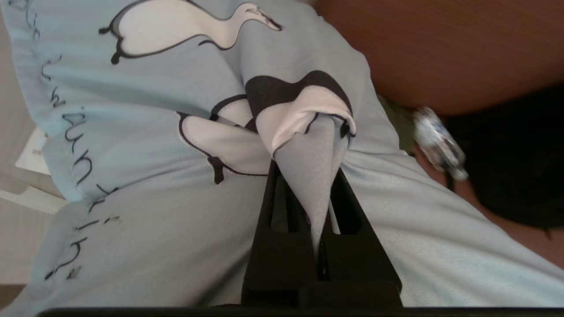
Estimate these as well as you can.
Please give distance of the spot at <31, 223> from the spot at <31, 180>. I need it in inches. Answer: roughly 2.5 in
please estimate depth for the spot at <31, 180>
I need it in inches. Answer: It's roughly 16.5 in from the lens.
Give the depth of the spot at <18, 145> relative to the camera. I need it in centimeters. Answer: The depth is 42.6 cm.
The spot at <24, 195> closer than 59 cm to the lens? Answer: Yes
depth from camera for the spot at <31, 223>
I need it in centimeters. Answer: Close to 40.5 cm.
